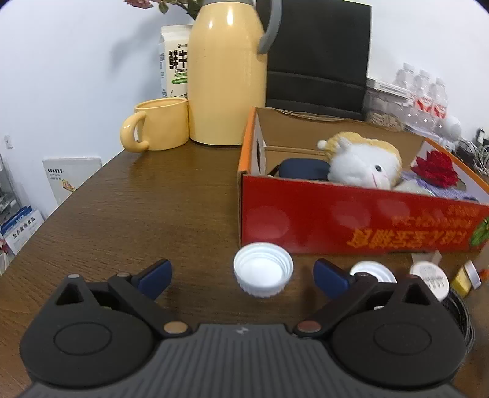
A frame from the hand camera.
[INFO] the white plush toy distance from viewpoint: 18 cm
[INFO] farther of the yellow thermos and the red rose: The yellow thermos
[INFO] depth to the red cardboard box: 16 cm
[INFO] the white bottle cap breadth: 4 cm
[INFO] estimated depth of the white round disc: 13 cm
